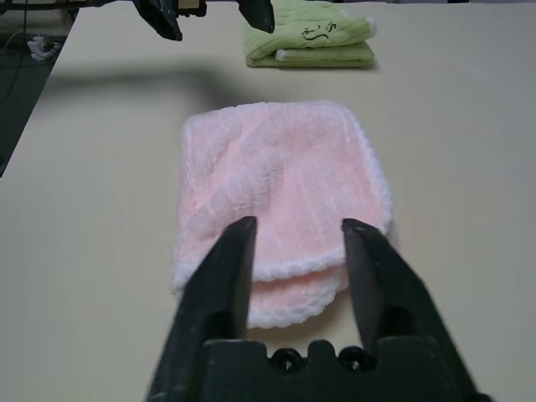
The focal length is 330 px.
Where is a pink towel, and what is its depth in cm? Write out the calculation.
Location: (293, 165)
Opposite edges: (179, 208), (390, 219)
Size in the image = sqrt((390 - 179)^2 + (219 - 208)^2) = 211 px
True size ≈ 13.9 cm
Depth = focal length * true size / size in the image = 330 * 13.9 / 211 = 21.7 cm
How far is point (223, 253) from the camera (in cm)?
10.1
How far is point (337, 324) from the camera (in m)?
0.200
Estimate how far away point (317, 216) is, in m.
0.211
